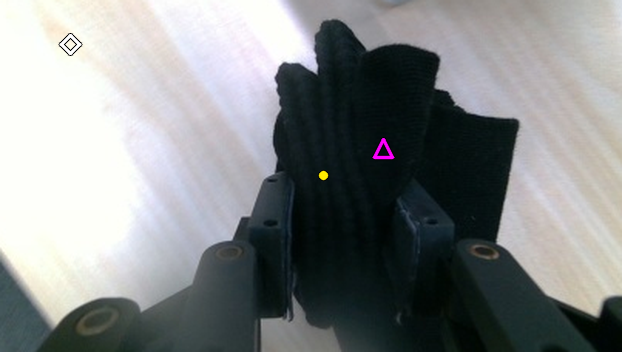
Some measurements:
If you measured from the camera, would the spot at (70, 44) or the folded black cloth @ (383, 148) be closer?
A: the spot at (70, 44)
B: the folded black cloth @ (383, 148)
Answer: B: the folded black cloth @ (383, 148)
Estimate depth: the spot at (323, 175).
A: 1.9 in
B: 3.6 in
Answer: B: 3.6 in
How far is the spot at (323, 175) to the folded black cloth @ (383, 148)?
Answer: 0.7 in.
